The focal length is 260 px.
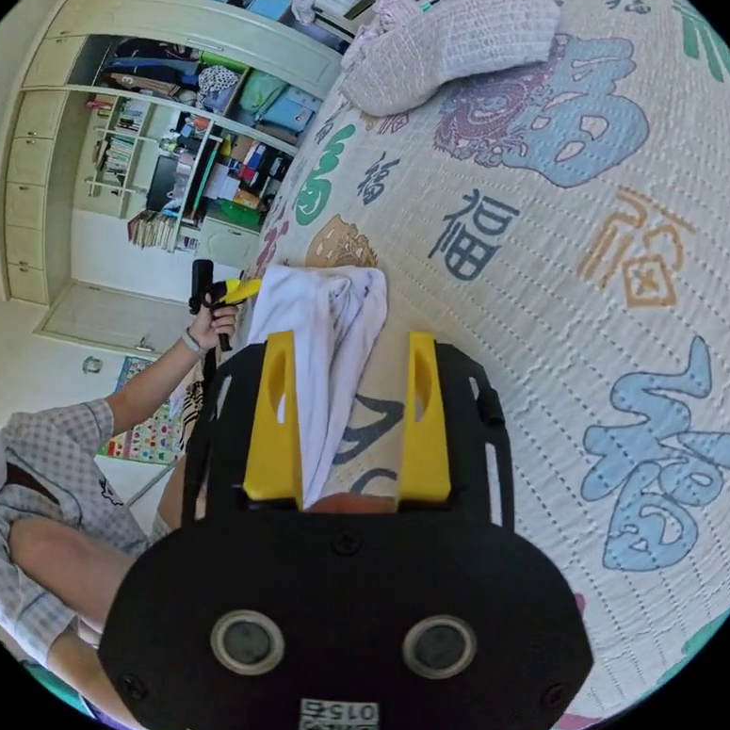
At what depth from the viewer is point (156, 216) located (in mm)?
1623

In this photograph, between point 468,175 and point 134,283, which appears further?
point 134,283

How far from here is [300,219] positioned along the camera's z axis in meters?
0.390

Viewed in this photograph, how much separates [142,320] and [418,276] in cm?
318.8

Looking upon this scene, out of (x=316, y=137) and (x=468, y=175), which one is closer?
(x=468, y=175)

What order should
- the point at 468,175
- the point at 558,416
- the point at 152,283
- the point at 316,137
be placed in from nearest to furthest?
the point at 558,416 < the point at 468,175 < the point at 316,137 < the point at 152,283

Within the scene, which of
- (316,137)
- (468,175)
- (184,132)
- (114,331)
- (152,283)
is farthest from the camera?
(152,283)

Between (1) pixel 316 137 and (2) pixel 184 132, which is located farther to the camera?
(2) pixel 184 132

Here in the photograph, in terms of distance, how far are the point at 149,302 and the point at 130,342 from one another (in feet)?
2.303

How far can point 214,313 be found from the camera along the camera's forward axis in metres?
0.487

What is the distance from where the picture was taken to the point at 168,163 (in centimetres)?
146.6

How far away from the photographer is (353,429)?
8.37 inches

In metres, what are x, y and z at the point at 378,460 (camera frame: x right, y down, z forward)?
(0.010, 0.069, 0.185)

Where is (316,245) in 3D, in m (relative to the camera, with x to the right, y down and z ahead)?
(-0.066, -0.163, 0.333)

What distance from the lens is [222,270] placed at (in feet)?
8.847

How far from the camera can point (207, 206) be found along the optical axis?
6.009 feet

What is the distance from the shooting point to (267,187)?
2.077 metres

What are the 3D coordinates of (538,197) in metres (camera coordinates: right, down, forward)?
(0.101, -0.092, 0.112)

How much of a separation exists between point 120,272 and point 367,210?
11.135 ft

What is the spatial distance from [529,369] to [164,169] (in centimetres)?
286.3

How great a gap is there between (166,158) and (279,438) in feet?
9.278

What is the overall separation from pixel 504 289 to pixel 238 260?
254.9 centimetres

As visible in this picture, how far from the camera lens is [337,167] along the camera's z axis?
324 mm
